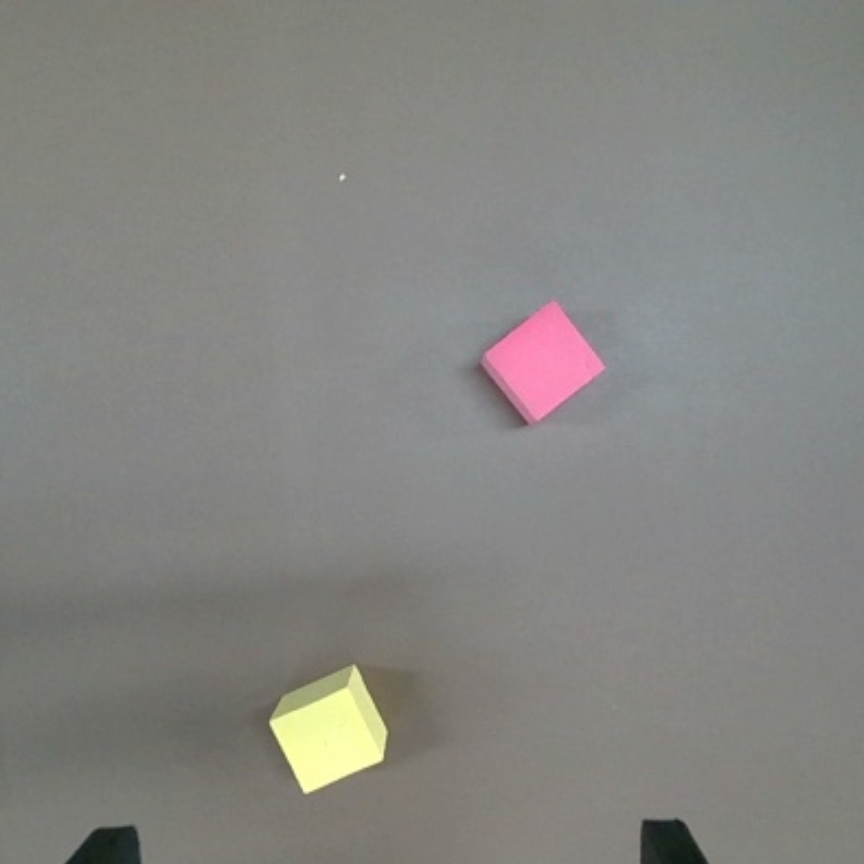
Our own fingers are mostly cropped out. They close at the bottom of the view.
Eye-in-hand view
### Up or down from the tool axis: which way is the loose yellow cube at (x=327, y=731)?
down

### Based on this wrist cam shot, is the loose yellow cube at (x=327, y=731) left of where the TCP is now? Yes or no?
yes

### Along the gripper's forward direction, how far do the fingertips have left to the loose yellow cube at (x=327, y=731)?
roughly 423 millimetres

